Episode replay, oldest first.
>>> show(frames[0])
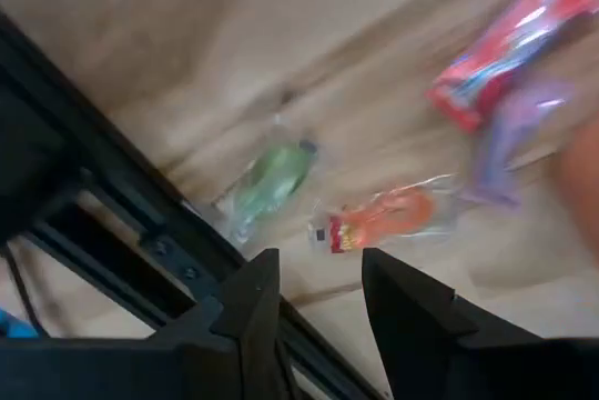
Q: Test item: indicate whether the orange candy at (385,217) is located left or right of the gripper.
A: right
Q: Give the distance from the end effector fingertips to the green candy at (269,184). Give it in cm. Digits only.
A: 7.8
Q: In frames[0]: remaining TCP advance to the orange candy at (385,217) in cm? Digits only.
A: 7.8
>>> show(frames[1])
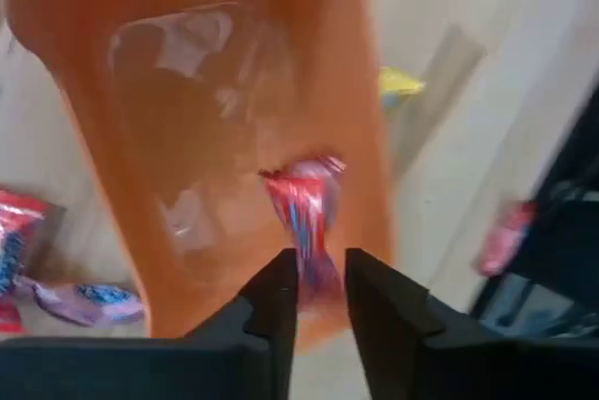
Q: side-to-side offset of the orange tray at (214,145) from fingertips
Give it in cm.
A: left 4.9
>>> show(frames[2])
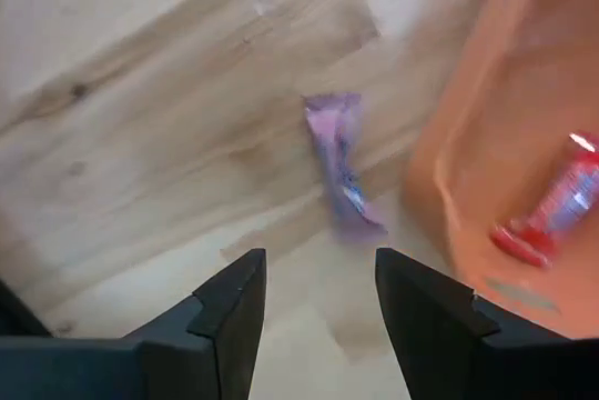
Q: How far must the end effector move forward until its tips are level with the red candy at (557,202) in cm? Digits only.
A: 4.6
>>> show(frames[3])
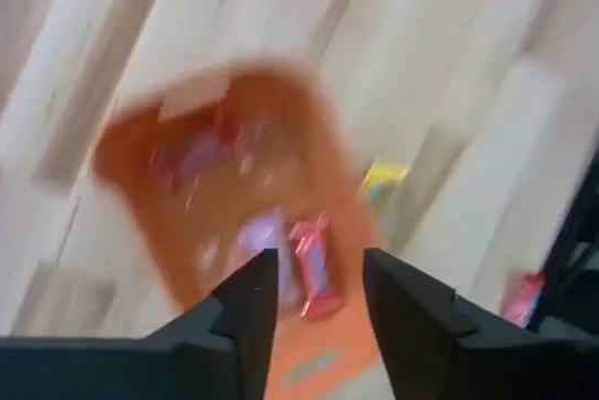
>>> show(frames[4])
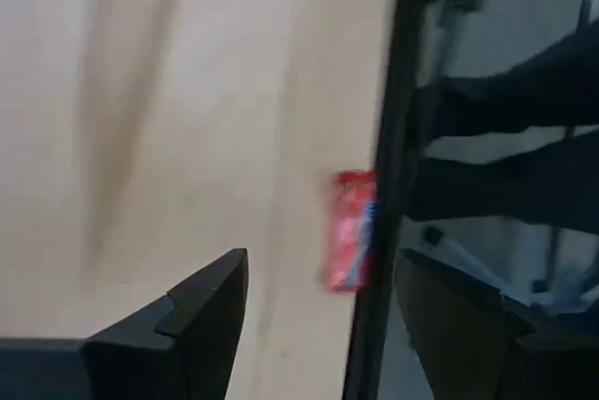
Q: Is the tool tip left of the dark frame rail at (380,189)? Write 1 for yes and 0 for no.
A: 1
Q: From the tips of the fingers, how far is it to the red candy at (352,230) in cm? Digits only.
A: 8.1
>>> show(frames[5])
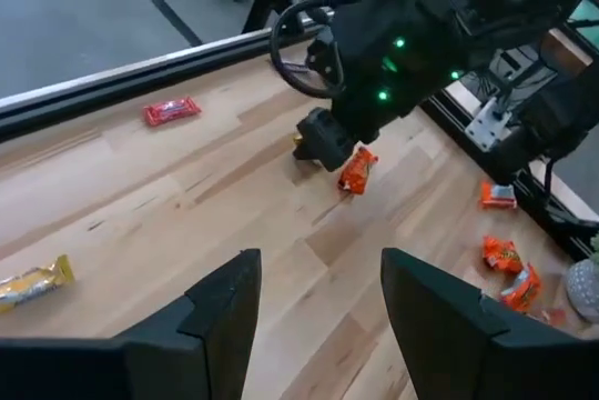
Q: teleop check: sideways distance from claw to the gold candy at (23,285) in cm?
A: left 20.2
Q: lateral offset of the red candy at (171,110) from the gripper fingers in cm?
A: left 14.4
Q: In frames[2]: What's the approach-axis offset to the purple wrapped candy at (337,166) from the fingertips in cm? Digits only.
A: 5.5
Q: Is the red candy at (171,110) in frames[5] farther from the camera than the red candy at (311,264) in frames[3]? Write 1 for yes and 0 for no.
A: 1
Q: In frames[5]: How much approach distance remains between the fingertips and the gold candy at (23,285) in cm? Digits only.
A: 12.0
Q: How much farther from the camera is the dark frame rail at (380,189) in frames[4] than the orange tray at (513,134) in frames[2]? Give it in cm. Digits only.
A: 3.8
